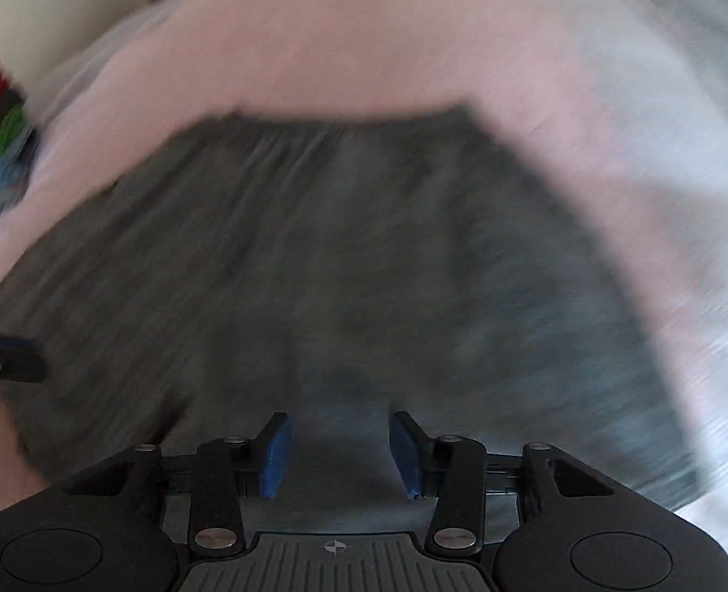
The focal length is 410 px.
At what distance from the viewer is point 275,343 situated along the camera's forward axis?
0.214 meters

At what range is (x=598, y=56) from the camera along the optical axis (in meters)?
0.422

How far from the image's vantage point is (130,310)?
245 millimetres

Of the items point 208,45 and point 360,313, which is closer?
point 360,313

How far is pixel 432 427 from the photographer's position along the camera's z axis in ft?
0.593

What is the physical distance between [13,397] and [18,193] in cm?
38.1

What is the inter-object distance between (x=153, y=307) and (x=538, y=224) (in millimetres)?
256

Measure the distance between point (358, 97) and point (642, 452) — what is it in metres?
0.385

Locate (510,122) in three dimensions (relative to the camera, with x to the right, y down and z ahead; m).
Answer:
(0.138, -0.163, 0.341)

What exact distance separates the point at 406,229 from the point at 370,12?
50.8cm

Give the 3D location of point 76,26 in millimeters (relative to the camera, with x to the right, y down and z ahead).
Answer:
(-1334, -1346, 1271)

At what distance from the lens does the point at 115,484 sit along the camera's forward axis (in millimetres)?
70

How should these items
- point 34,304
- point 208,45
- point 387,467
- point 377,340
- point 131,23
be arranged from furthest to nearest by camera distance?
point 131,23 → point 208,45 → point 34,304 → point 377,340 → point 387,467

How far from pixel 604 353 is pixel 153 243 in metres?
0.315

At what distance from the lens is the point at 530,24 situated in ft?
1.593

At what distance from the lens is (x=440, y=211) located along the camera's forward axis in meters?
0.260

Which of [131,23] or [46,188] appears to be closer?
[46,188]

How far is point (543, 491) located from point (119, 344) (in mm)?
251

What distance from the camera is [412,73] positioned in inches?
15.92

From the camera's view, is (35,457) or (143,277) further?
(143,277)

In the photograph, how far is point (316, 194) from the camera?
28.4 centimetres

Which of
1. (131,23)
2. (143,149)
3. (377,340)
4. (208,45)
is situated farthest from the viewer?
(131,23)

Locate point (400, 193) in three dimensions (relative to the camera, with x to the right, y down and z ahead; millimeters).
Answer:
(25, -71, 276)
